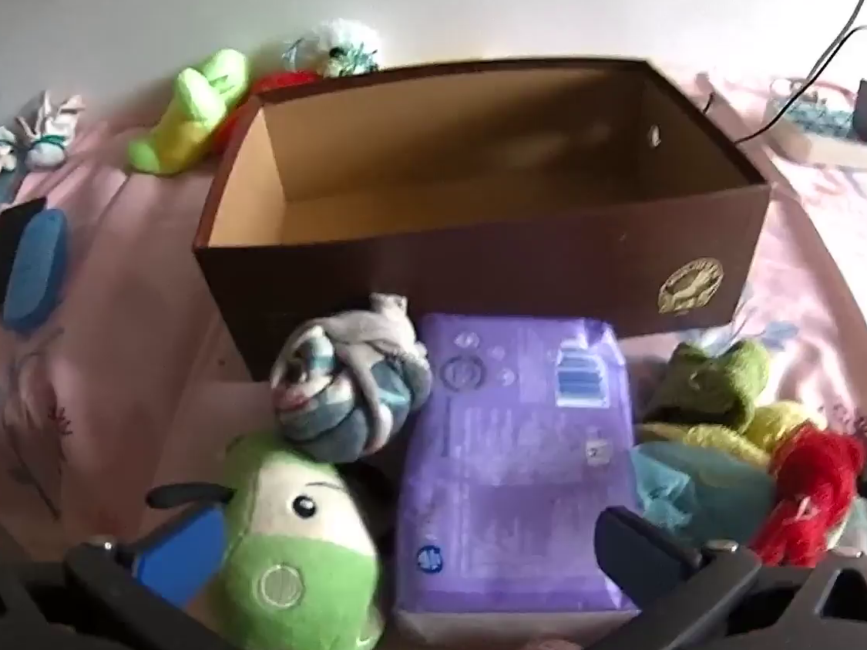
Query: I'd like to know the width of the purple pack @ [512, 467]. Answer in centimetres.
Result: around 9.7 centimetres
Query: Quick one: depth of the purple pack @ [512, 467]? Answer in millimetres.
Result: around 237 millimetres
